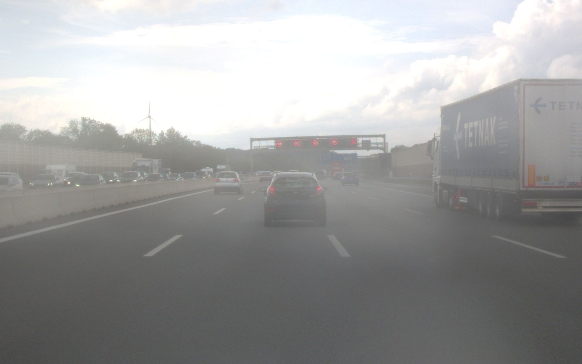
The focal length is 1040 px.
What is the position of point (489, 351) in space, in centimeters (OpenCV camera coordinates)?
(172, 147, 889)

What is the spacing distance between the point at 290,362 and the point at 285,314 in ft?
8.06

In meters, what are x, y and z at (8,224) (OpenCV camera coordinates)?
(-7.08, 1.17, 26.23)

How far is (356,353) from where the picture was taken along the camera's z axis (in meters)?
8.59

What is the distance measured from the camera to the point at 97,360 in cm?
834

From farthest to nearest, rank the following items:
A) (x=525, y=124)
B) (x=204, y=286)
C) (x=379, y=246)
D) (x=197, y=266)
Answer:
(x=525, y=124), (x=379, y=246), (x=197, y=266), (x=204, y=286)

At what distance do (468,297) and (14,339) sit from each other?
216 inches

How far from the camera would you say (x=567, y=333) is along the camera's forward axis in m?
9.79

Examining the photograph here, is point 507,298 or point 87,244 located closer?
point 507,298

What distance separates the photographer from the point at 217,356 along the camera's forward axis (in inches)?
336

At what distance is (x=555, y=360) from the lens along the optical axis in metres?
8.34

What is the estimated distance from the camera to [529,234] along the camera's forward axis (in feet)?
80.1

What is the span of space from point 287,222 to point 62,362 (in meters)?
18.6

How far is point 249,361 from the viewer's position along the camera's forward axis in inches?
327

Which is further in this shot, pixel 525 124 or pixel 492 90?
pixel 492 90

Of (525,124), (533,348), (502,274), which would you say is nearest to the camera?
(533,348)

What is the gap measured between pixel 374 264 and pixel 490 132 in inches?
707

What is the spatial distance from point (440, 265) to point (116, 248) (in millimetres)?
6699

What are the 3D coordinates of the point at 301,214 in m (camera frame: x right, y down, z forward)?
(0.31, 0.91, 25.92)

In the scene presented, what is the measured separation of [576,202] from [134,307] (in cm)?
1818

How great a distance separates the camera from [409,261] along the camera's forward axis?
17.2 m

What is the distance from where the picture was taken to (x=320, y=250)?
1952 cm

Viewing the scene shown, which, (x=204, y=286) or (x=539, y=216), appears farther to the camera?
(x=539, y=216)
